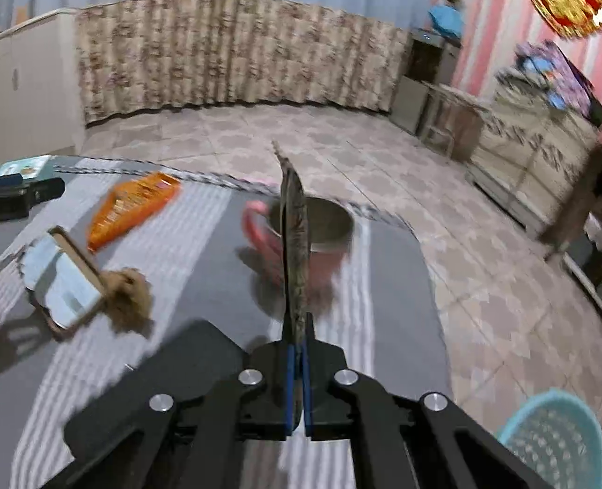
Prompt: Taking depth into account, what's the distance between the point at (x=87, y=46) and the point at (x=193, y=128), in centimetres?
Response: approx 108 cm

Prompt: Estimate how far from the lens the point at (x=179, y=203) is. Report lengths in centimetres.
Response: 34 cm from the camera.

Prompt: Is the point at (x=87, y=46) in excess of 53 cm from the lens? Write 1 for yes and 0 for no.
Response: 1

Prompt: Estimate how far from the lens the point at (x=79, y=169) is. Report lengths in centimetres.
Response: Close to 36 cm.

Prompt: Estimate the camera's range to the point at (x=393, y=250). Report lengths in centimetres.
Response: The camera is 34 cm from the point at (x=393, y=250).

